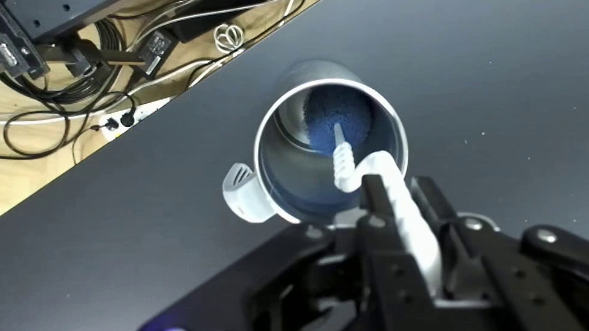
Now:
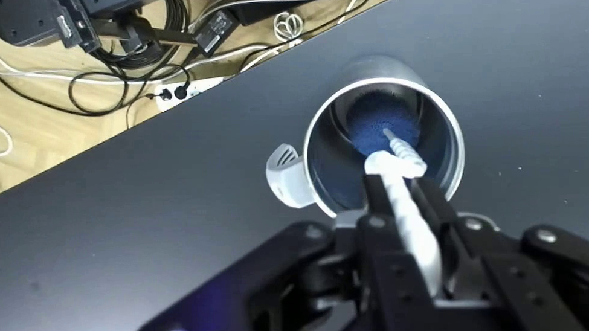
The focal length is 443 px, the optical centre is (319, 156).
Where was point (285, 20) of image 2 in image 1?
[225, 32]
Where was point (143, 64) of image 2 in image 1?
[82, 97]
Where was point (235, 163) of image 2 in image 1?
[207, 174]
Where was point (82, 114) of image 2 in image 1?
[22, 158]
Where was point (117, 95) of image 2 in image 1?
[59, 132]
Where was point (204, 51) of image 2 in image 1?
[146, 74]
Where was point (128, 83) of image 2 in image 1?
[69, 118]
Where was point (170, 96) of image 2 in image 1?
[116, 125]
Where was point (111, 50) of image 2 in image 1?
[45, 86]
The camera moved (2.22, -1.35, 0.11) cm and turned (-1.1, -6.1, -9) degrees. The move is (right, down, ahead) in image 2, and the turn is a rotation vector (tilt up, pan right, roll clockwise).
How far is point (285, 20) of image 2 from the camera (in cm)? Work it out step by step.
Match in image 1: (225, 32)
Lens distortion: small
Without the rotation = (225, 32) rotated by (1.1, 6.1, 9) degrees = (294, 15)
Shift in x = 294 − 285 = 9 px, too small to triangulate
Depth ≈ 115.9 cm
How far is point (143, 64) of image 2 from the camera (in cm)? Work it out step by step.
Match in image 1: (82, 97)
Lens distortion: small
Without the rotation = (82, 97) rotated by (1.1, 6.1, 9) degrees = (151, 60)
Shift in x = 151 − 143 = 8 px, too small to triangulate
Depth ≈ 123.8 cm
